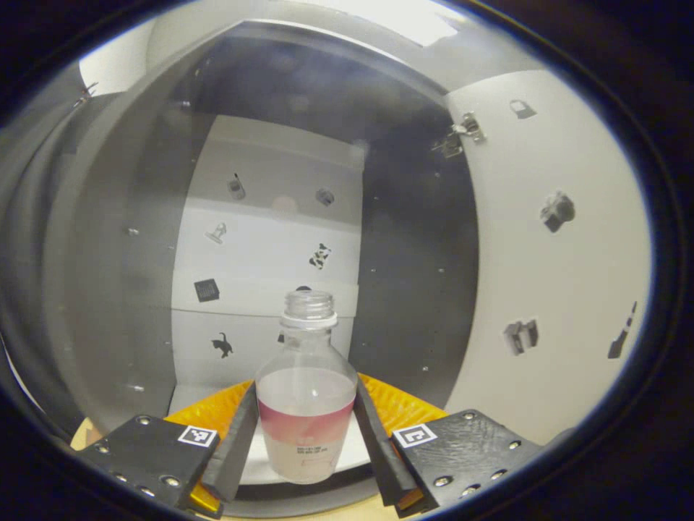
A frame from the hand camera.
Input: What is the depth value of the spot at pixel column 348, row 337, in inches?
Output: 18.8 in.
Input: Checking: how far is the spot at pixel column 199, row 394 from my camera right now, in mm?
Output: 276 mm.
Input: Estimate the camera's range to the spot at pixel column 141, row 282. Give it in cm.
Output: 16.3 cm.
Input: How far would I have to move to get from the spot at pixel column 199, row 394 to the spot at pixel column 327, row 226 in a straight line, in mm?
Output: 451 mm.
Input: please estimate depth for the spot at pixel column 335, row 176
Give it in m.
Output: 0.494 m.
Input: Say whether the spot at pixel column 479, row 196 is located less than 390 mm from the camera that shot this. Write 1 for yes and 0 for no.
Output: 1
